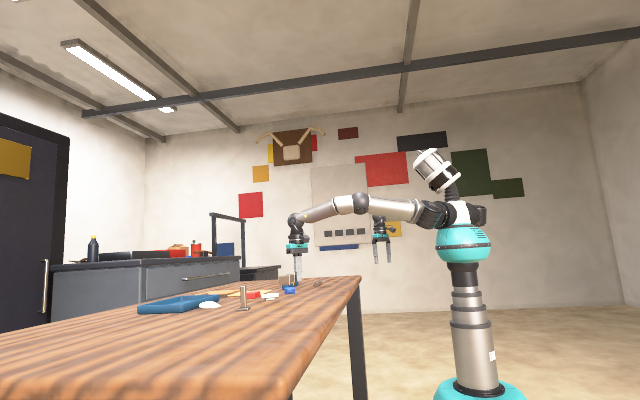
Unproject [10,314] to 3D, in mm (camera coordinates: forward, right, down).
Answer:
(2199, -2014, 745)

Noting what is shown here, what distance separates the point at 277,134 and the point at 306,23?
2604 mm

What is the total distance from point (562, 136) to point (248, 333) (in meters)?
6.193

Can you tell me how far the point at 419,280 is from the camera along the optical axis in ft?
17.354

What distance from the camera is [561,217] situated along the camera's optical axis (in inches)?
199.75

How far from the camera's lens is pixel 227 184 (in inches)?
239.76

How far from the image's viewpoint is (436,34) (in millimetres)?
3919

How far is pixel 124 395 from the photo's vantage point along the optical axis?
0.370 metres

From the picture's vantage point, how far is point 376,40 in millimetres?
3959

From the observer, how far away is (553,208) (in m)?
5.110

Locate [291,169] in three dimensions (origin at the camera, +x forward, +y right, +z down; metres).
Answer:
(5.922, -0.499, -0.534)

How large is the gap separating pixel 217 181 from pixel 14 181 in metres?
3.848

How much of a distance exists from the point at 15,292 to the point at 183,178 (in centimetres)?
417.6

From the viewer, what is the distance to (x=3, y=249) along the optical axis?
7.192 ft

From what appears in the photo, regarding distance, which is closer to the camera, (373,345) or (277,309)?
(277,309)

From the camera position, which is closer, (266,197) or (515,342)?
(515,342)

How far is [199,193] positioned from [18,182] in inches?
151.15

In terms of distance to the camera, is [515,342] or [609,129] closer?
[515,342]

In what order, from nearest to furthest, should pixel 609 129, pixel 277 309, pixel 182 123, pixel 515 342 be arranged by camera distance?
pixel 277 309
pixel 515 342
pixel 609 129
pixel 182 123

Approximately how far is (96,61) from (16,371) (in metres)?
4.483

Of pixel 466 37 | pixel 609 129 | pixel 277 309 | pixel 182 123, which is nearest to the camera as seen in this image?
pixel 277 309

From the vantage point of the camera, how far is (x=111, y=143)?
5660 millimetres

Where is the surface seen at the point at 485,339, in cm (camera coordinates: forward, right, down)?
(132.7, 65.0, 54.8)
